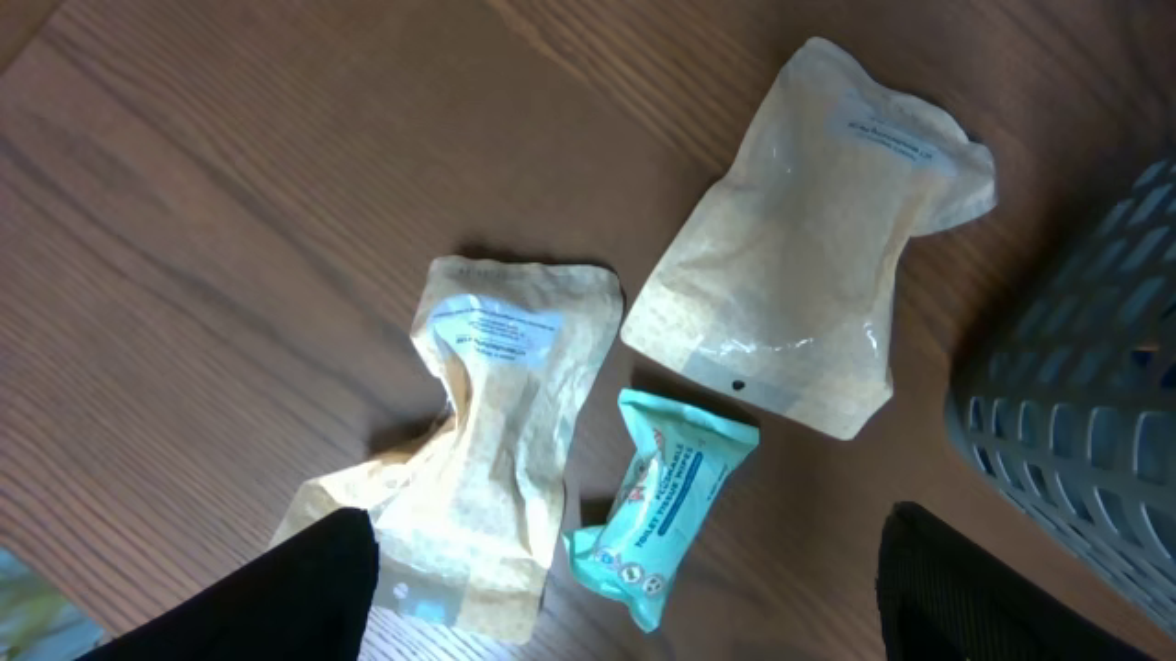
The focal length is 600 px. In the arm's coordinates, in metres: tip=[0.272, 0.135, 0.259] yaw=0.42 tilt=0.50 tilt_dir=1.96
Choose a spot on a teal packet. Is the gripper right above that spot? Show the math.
Teal packet: pixel (627, 553)
Spot straight below the gripper: (582, 406)
Offset right in the image ≈ 0.025 m
Offset up in the image ≈ -0.077 m
Image right, in the arm's axes = (cos(yaw), sin(yaw)) = (cos(0.42), sin(0.42)) = (0.913, 0.408)
Image up, in the arm's axes = (-sin(yaw), cos(yaw)) = (-0.408, 0.913)
Move = offset right · image right + offset up · image up = 0.025 · (0.913, 0.408) + (-0.077) · (-0.408, 0.913) = (0.054, -0.060) m
Goal = tip + move = (0.272, 0.135) + (0.054, -0.060) = (0.326, 0.075) m
Distance to move = √(0.054² + (-0.060)²) = 0.081 m
Lined up (within 0.02 m)? 0.081 ≥ 0.02, so no
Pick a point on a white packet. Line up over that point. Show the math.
White packet: pixel (859, 175)
Spot straight below the gripper: (582, 406)
Offset right in the image ≈ 0.149 m
Offset up in the image ≈ 0.130 m
Image right, in the arm's axes = (cos(yaw), sin(yaw)) = (cos(0.42), sin(0.42)) = (0.913, 0.408)
Image up, in the arm's axes = (-sin(yaw), cos(yaw)) = (-0.408, 0.913)
Move = offset right · image right + offset up · image up = 0.149 · (0.913, 0.408) + 0.130 · (-0.408, 0.913) = (0.083, 0.179) m
Goal = tip + move = (0.272, 0.135) + (0.083, 0.179) = (0.355, 0.314) m
Distance to move = √(0.083² + 0.179²) = 0.197 m
Lined up before moving (within 0.02 m)? 0.197 ≥ 0.02, so no
